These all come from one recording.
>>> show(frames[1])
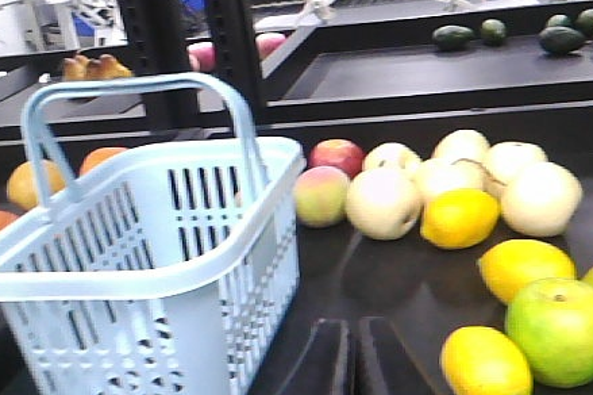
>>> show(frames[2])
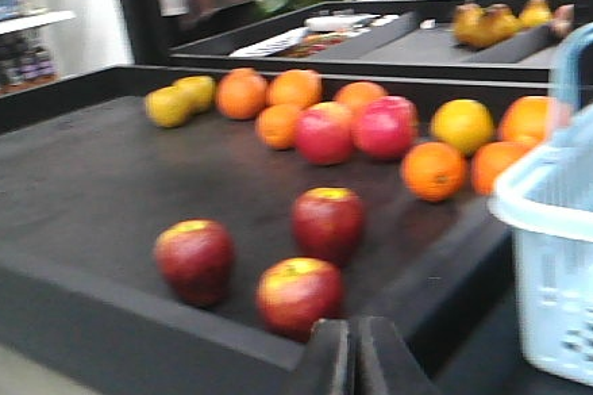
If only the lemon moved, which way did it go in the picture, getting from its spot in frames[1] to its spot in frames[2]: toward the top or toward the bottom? toward the top
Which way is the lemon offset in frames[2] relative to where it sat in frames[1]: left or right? left
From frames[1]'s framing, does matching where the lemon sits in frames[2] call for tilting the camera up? no
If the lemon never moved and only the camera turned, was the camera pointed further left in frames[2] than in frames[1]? no
